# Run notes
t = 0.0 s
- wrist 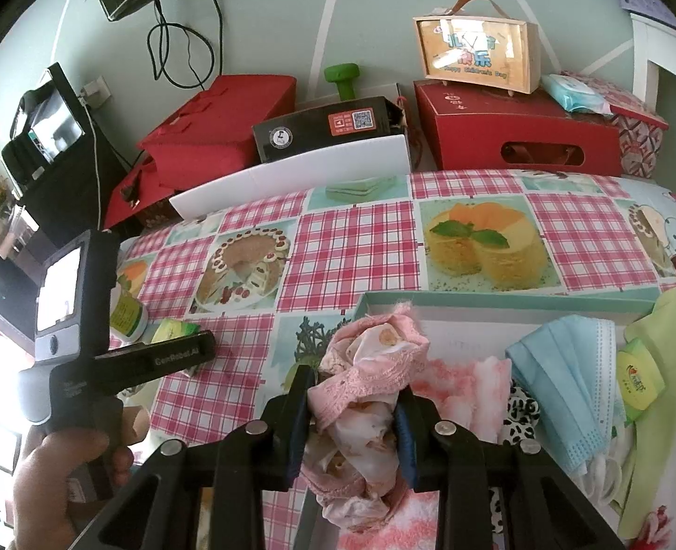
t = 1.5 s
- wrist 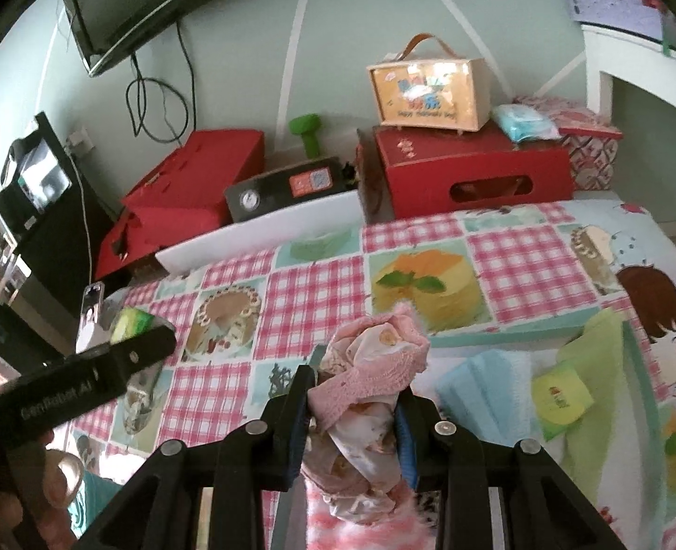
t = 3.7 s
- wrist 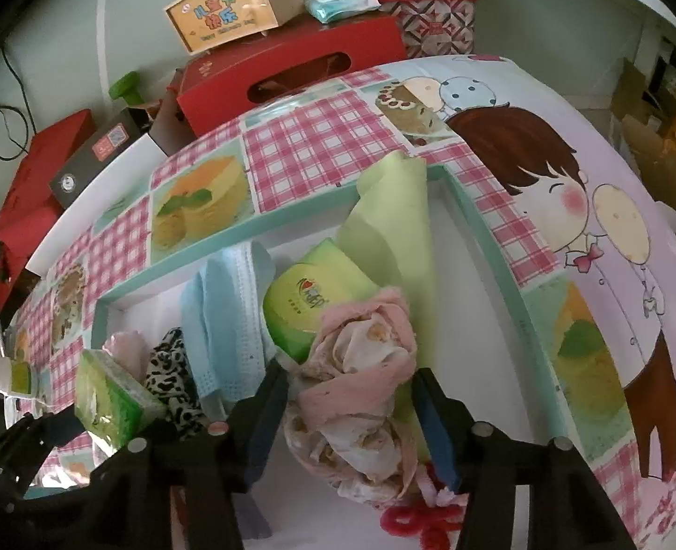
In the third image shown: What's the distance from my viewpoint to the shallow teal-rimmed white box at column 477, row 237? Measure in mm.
Looking through the camera, the shallow teal-rimmed white box at column 477, row 237 is about 147 millimetres away.
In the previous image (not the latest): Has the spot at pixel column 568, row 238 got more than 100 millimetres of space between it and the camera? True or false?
True
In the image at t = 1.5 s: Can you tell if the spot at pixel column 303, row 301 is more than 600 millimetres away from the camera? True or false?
False
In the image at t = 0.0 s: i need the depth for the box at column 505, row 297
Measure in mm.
The distance between the lens and the box at column 505, row 297 is 165 millimetres.
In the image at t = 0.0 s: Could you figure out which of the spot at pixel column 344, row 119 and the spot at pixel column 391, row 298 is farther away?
Between the spot at pixel column 344, row 119 and the spot at pixel column 391, row 298, the object deeper in the scene is the spot at pixel column 344, row 119.
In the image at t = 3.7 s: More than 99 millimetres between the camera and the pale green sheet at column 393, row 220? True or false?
True
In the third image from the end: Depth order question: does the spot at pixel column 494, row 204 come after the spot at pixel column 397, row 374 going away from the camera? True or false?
True
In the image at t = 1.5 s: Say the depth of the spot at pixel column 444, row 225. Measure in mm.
The camera is separated from the spot at pixel column 444, row 225 by 338 millimetres.
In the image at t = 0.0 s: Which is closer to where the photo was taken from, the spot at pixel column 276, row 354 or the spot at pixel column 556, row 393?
From the camera's viewpoint, the closer of the spot at pixel column 276, row 354 and the spot at pixel column 556, row 393 is the spot at pixel column 556, row 393.
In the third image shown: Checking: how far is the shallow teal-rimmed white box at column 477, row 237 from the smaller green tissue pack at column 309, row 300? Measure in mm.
Measured in 3D, the distance from the shallow teal-rimmed white box at column 477, row 237 to the smaller green tissue pack at column 309, row 300 is 99 millimetres.
